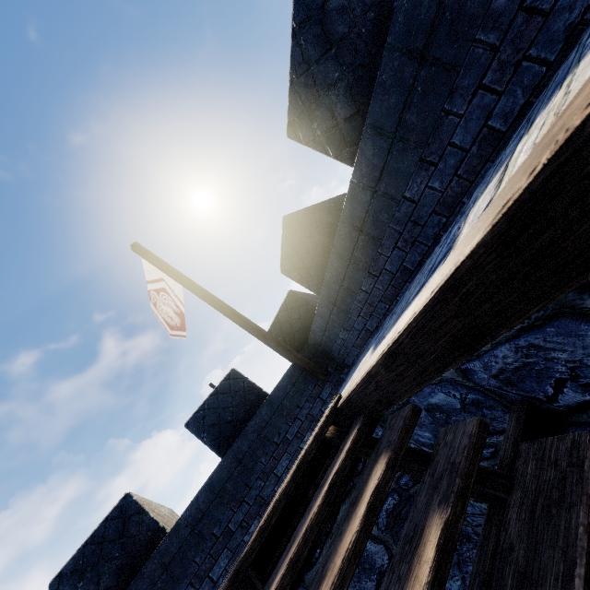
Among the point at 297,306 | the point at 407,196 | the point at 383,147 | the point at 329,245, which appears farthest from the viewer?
the point at 297,306

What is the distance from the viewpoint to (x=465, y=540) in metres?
3.26

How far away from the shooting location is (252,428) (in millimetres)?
5156

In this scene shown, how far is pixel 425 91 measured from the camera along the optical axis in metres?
2.06

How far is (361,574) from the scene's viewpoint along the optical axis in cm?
312

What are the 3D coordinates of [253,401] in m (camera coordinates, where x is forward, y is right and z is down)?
(5.67, -0.79, 2.05)

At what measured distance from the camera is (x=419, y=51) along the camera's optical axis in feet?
6.33

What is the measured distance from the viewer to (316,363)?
5.88 m

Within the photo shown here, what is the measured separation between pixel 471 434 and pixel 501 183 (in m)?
1.03

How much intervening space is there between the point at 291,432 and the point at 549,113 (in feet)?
17.2

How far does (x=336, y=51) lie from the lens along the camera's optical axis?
2.46 meters

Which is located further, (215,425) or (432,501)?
(215,425)

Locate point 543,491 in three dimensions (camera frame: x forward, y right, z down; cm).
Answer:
(101, 85, 67)

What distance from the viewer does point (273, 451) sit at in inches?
197

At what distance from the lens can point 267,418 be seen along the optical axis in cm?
525

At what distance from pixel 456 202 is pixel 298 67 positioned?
189 cm

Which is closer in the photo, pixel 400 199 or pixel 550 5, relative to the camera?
pixel 550 5

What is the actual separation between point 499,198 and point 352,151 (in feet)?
8.38

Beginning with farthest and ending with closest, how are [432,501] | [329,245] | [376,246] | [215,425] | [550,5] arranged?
[215,425], [329,245], [376,246], [550,5], [432,501]

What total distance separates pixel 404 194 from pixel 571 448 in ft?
7.23

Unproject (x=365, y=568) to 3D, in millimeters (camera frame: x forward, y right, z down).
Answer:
(3146, 752, 2915)

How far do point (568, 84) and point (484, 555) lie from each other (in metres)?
1.73

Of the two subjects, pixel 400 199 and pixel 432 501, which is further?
pixel 400 199
